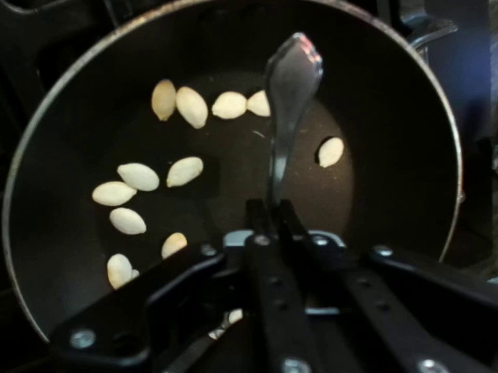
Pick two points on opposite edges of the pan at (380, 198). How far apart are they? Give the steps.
Physical span ~ 18.0 cm
Edges: (5, 193), (446, 99)
Apparent span = sqrt((446 - 5)**2 + (193 - 99)**2) = 451 px
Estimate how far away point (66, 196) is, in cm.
16.9
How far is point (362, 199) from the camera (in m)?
0.204
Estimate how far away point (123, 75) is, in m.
0.154
